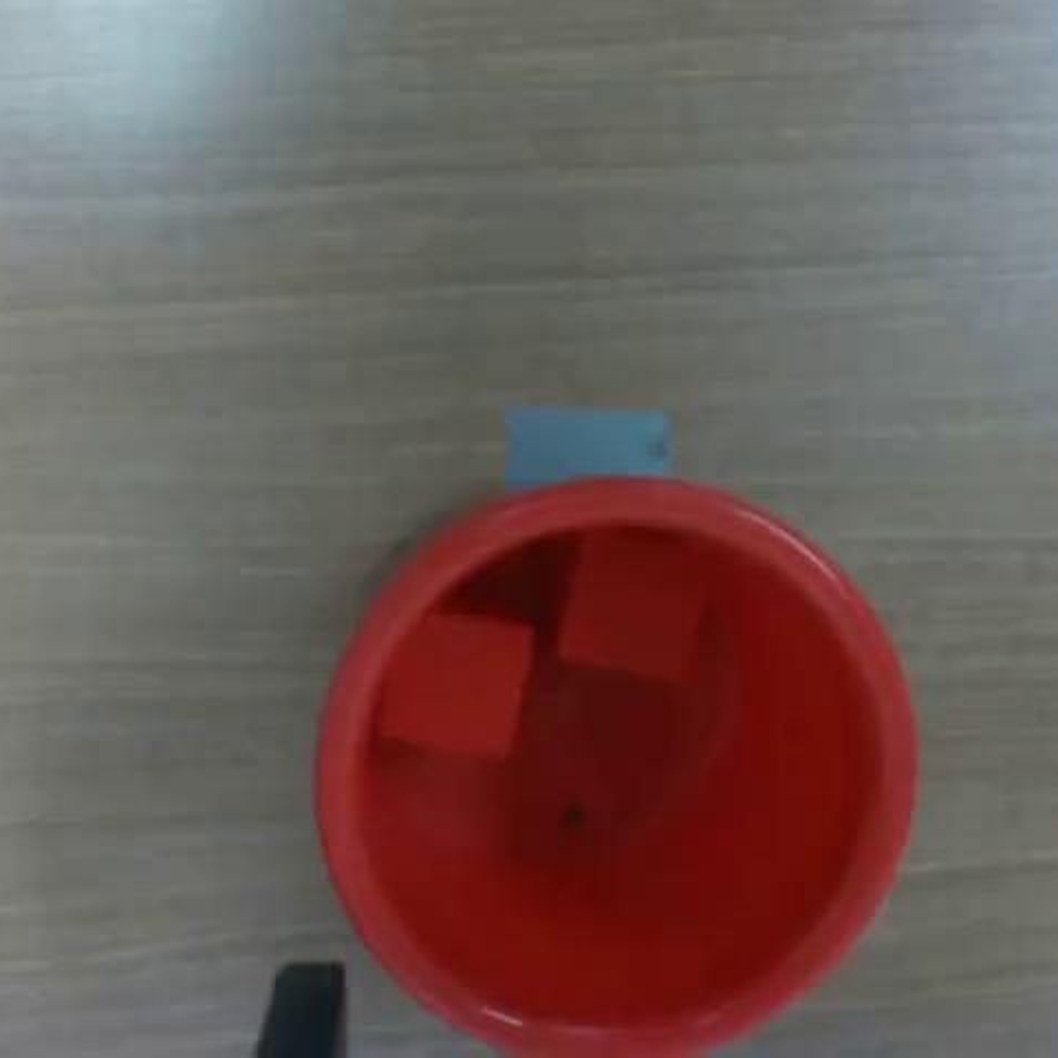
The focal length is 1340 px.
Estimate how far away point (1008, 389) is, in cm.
28.4
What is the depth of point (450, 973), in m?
0.211
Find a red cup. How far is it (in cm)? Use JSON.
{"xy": [616, 783], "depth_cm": 28.1}
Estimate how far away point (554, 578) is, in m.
0.272
